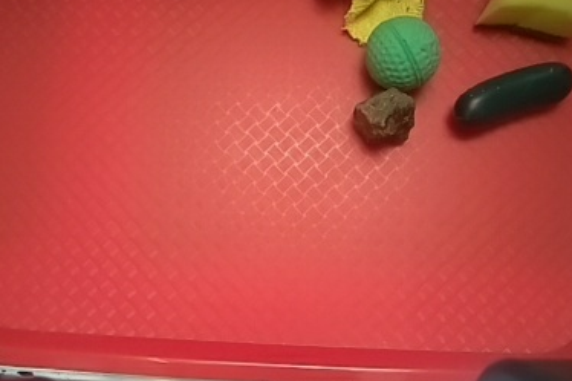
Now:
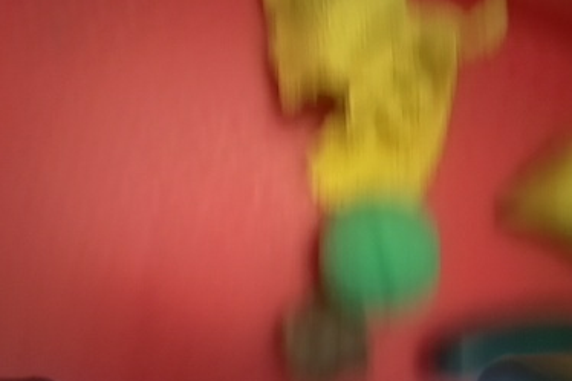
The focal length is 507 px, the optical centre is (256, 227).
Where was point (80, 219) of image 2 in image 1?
[217, 89]
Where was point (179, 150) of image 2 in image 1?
[265, 37]
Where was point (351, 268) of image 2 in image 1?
[384, 65]
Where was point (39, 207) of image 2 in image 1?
[192, 88]
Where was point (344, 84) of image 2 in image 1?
out of view
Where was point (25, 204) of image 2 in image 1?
[184, 88]
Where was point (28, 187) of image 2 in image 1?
[183, 78]
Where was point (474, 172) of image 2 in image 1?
[451, 4]
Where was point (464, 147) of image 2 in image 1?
out of view
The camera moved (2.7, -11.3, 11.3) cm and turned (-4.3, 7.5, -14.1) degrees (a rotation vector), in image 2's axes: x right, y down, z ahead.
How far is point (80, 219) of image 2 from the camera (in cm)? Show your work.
Match in image 1: (217, 89)
Lens distortion: small
With the camera's turn undone = (217, 89) rotated by (4.3, -7.5, 14.1) degrees = (189, 31)
Disparity in y = 31 − 219 = -188 px
Pixels from centre = 31 − 227 = -196 px
Depth = (focal length × move down − pixels from centre × move ahead) ÷ disparity = (507 × (-11.3) − (-196) × 11.3) ÷ (-188) = (-5729.1 − (-2214.8)) ÷ (-188) = -3514.3 ÷ (-188) = 18.7 cm
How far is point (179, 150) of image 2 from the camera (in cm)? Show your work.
Match in image 1: (265, 37)
Lens distortion: small
With the camera's turn undone = (265, 37) rotated by (4.3, -7.5, 14.1) degrees = (251, -7)
Disparity in y = -7 − 150 = -157 px
Pixels from centre = -7 − 227 = -234 px
Depth = (focal length × move down − pixels from centre × move ahead) ÷ disparity = (507 × (-11.3) − (-234) × 11.3) ÷ (-157) = (-5729.1 − (-2644.2)) ÷ (-157) = -3084.9 ÷ (-157) = 19.6 cm
